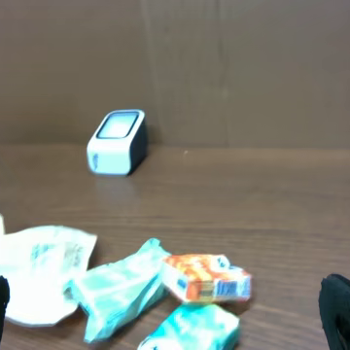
Checking: how far is the plain brown wall at (298,69) from my camera right now? Tell me briefly.
Approximately 533 millimeters.
What's the distance to the spot at (202,332) from the camera position? Tell me briefly.
Around 250 millimeters.
How much distance separates the camera from the spot at (235,280)? Tell me briefly.
Close to 287 millimeters.
Judge whether the spot at (275,105) lies more than 200 millimeters away from the camera. Answer yes or no.
yes
